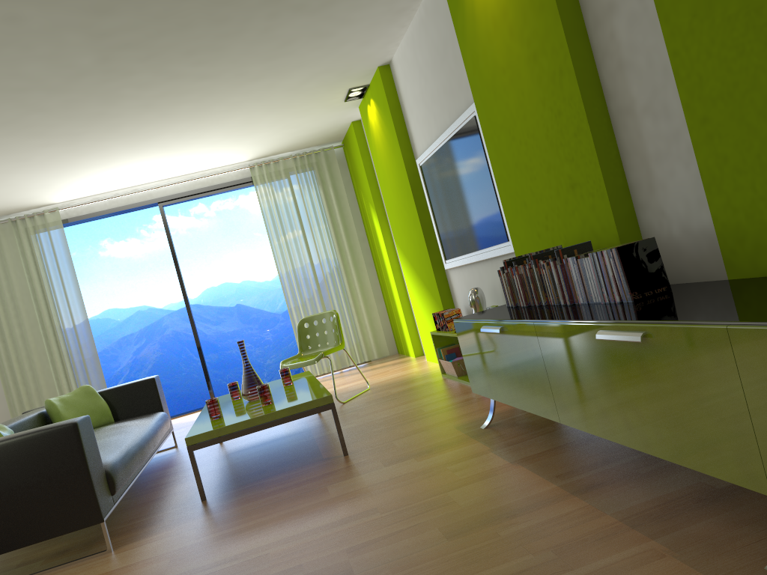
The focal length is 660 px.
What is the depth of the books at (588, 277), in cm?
261.1
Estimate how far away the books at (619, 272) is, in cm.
235.1
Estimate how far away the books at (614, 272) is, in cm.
238.6
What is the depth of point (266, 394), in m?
3.925
